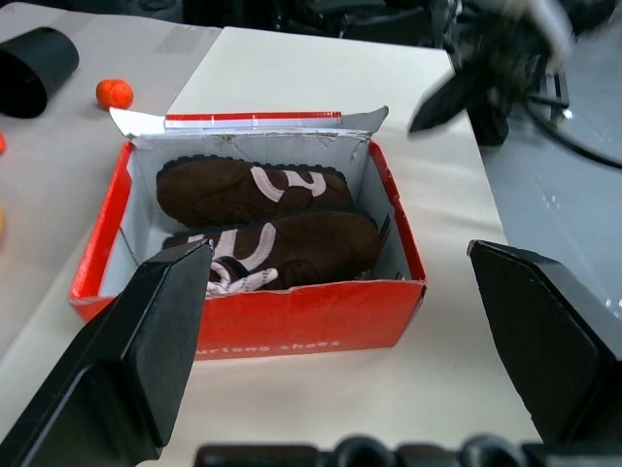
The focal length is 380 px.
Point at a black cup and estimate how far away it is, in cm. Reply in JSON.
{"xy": [40, 58], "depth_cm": 40.6}
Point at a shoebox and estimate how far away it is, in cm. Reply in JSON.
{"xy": [365, 313], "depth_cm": 23.9}
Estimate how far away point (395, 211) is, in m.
0.28
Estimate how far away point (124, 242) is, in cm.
27.0
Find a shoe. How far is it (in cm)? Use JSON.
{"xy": [204, 192], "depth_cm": 29.1}
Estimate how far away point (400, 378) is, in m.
0.27
